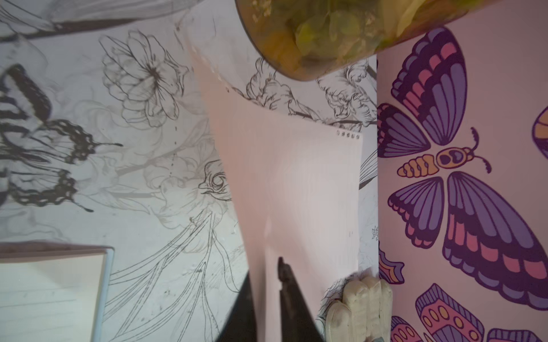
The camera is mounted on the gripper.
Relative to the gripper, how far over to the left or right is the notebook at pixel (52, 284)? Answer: Left by 5 in.
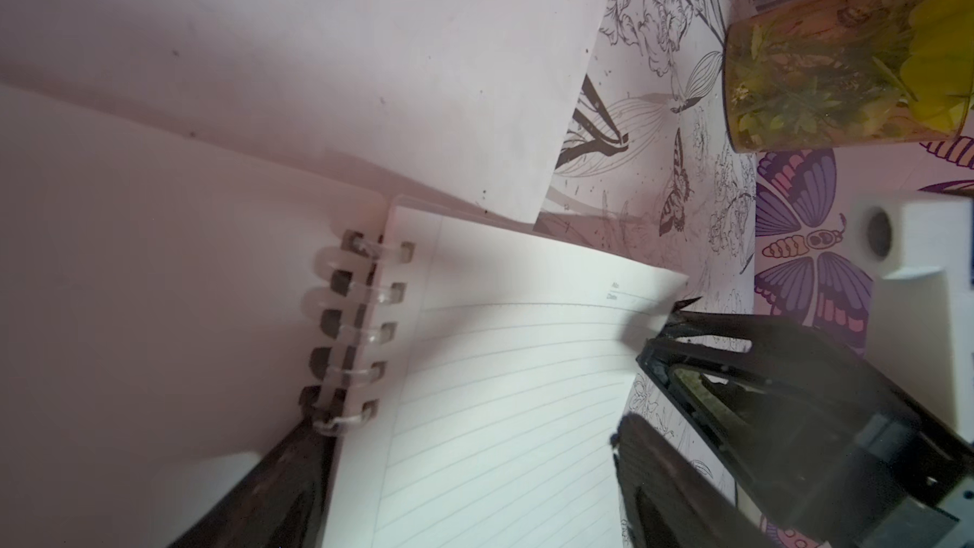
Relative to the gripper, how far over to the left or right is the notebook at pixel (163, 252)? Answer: Left by 2 in.
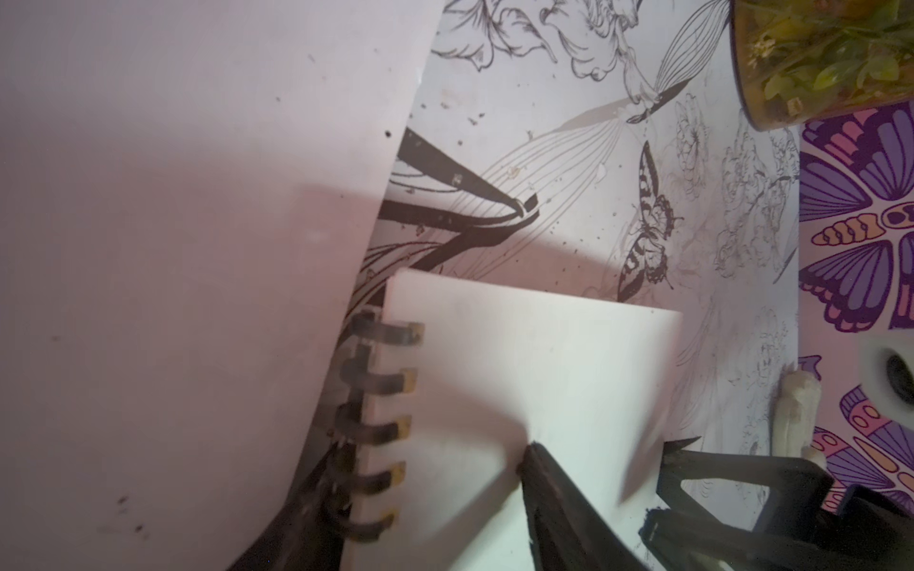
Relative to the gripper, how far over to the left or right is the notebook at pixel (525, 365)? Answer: Right by 1 in.
